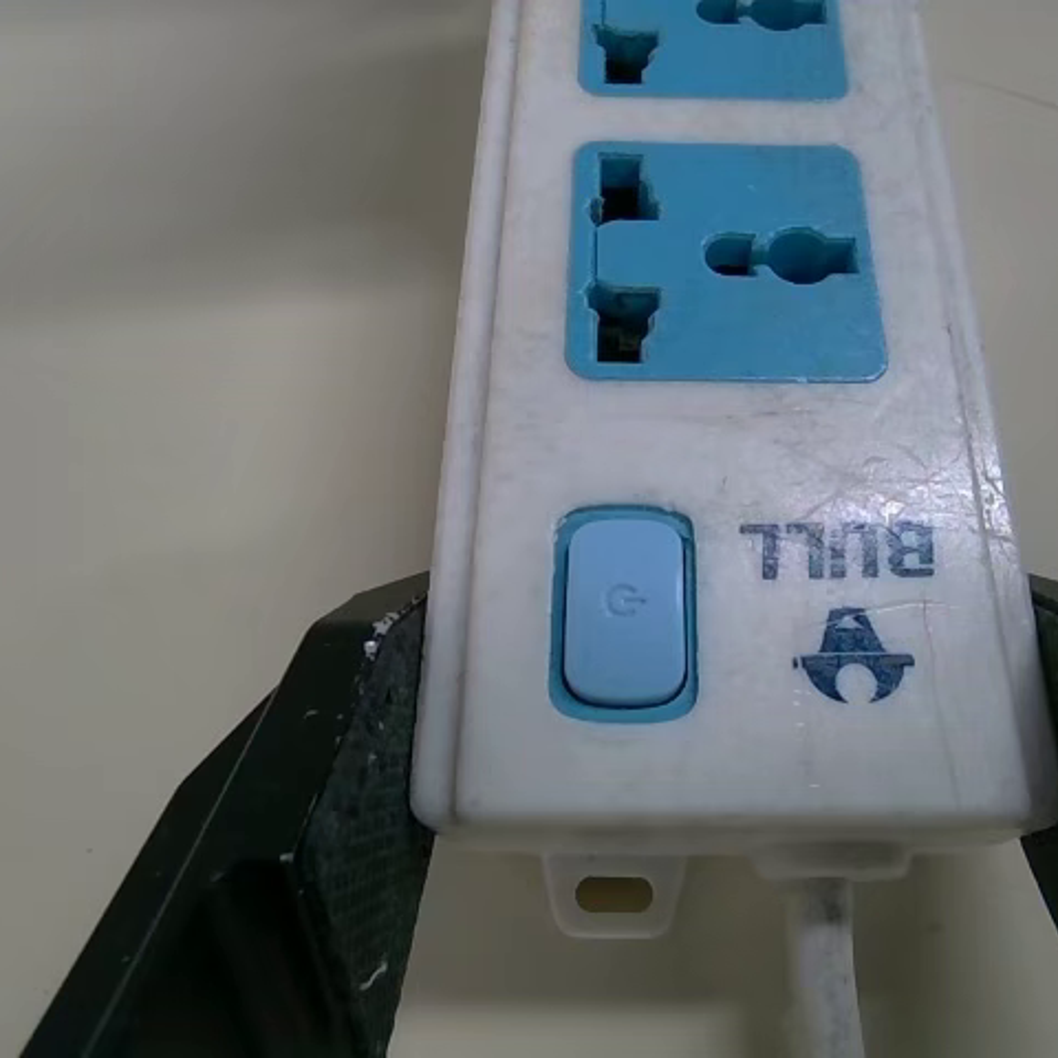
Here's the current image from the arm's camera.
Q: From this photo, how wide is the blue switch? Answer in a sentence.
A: Width-wise, the blue switch comes in at 11 millimetres.
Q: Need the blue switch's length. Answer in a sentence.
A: Measured along its longest side, the blue switch is about 20 millimetres.
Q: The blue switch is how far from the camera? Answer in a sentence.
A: The blue switch has a depth from the camera of 76 millimetres.
